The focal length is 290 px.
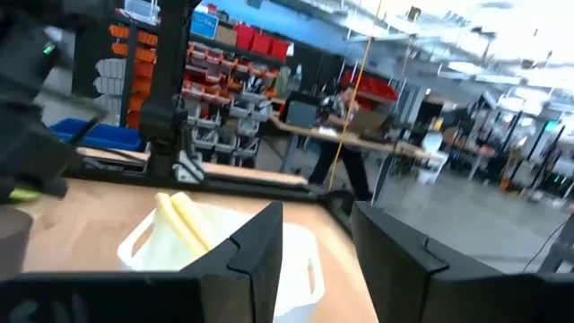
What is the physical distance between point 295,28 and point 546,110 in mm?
4037

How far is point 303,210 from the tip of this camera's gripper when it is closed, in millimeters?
538

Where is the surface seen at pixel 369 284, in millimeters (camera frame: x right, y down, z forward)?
(25, 37, 88)

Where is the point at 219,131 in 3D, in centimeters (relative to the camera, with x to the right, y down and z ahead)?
(-50.0, -22.6, 209.6)

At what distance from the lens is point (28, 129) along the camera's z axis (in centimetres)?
20.5

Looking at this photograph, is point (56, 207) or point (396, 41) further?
point (396, 41)

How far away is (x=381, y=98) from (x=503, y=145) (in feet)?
7.785

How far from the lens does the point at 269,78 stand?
208.3cm

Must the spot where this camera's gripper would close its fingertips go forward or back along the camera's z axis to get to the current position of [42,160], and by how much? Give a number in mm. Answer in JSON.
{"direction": "forward", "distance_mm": 108}

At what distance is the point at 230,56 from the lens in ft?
6.456

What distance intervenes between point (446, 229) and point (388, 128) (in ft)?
4.101

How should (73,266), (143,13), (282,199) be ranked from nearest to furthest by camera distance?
(73,266)
(282,199)
(143,13)

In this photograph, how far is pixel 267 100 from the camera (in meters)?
2.113

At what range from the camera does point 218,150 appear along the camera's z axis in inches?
83.34

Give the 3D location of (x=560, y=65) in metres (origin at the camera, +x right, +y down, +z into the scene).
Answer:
(3.911, -1.401, 4.123)

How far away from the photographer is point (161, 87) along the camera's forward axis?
505 millimetres

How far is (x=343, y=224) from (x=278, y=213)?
0.536 meters

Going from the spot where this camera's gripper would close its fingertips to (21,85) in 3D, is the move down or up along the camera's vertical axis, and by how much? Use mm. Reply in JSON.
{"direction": "up", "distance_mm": 82}

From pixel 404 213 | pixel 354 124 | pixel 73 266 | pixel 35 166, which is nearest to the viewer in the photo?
pixel 35 166

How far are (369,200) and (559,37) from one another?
3699mm

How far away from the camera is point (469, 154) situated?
4.910m

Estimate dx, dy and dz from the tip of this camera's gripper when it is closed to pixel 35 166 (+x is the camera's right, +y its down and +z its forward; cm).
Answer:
(-20.0, -1.6, 10.5)

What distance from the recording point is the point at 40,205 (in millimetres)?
412

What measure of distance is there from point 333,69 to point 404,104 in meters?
1.509

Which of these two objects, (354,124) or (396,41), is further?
(396,41)

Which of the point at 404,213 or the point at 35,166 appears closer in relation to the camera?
the point at 35,166

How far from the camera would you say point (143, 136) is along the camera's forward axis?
1.753ft
